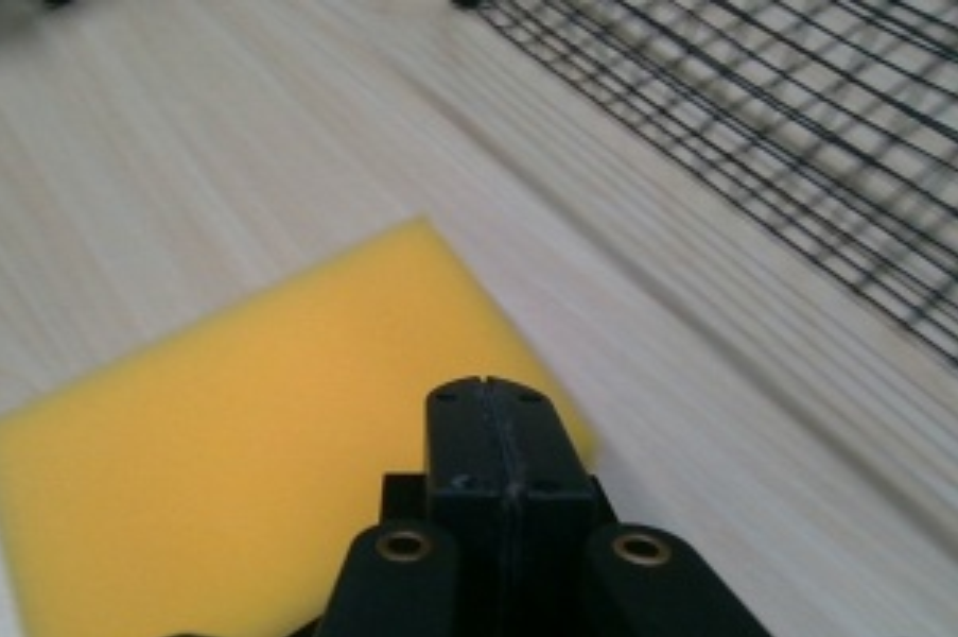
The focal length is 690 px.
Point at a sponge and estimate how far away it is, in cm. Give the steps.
Pixel: (218, 479)
Opposite edges: (17, 588), (525, 345)
Size in pixels = √((525 - 17)² + (588 - 345)²) = 563 px
Actual size ≈ 13.2 cm
Distance from the camera = focal length × actual size / size in pixels = 690 × 13.2 / 563 = 16.2 cm
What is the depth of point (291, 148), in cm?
21.9
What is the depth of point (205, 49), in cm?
24.8
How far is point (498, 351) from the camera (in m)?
0.172
